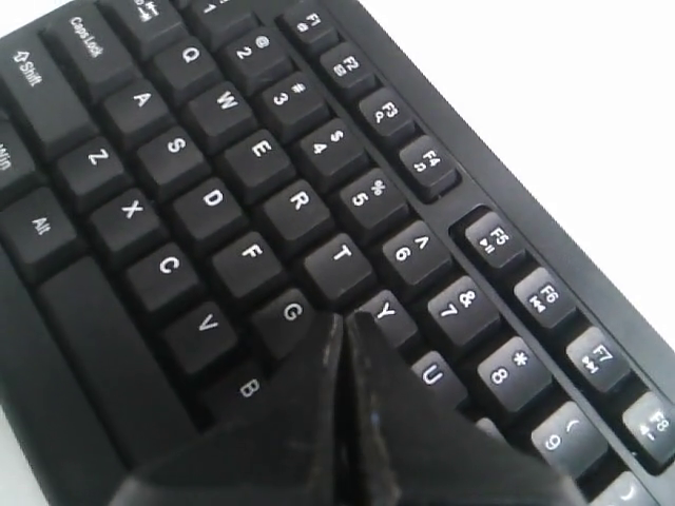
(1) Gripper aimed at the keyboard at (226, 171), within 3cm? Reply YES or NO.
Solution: NO
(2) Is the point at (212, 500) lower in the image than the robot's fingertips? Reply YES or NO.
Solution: YES
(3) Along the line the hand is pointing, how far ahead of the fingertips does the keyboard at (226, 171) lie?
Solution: 1.6in
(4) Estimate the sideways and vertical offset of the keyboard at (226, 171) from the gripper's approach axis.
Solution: left 1.2in; up 1.6in
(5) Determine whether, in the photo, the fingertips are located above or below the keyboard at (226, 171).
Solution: below
